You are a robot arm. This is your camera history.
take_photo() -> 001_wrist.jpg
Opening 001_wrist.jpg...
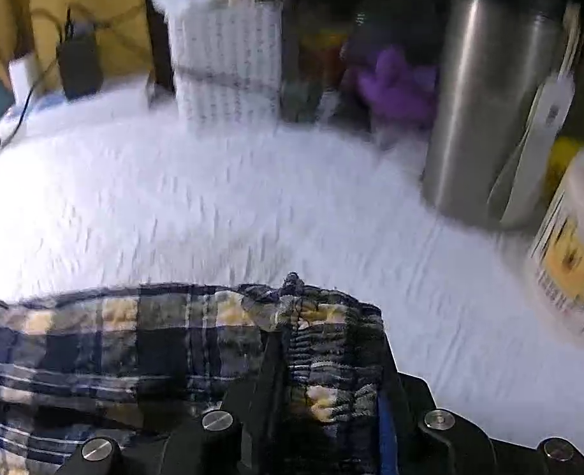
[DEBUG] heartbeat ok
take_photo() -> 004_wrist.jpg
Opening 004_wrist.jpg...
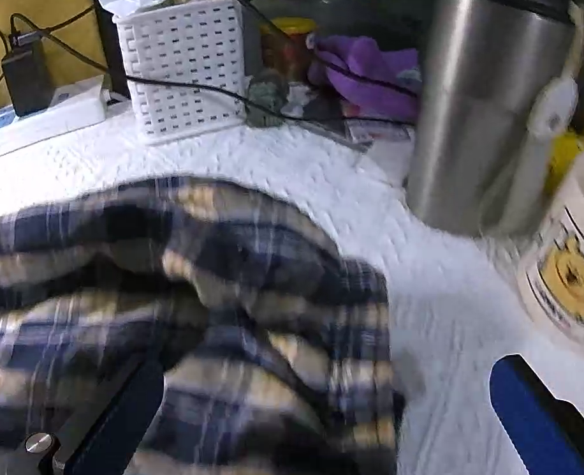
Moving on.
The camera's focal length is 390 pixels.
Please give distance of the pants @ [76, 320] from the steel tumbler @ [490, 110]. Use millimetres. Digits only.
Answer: 213
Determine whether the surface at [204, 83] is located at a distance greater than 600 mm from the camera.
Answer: No.
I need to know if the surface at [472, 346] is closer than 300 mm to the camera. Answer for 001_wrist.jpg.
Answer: Yes.
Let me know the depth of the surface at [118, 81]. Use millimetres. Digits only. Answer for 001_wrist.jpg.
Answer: 385
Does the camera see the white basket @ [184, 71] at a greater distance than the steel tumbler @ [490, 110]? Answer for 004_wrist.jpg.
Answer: Yes.
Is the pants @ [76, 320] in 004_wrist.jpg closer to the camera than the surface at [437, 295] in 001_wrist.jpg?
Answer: Yes.
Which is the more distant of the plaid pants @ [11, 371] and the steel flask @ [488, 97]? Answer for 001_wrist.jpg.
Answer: steel flask
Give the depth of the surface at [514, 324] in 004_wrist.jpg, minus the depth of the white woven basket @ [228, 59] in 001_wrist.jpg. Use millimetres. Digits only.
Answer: -109
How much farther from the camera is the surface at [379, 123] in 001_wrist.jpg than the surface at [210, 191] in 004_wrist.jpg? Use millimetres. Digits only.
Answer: 172
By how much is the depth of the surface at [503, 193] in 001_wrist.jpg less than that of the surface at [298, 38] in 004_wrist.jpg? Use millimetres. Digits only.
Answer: 140
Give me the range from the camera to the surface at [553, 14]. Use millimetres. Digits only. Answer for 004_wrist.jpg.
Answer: 120
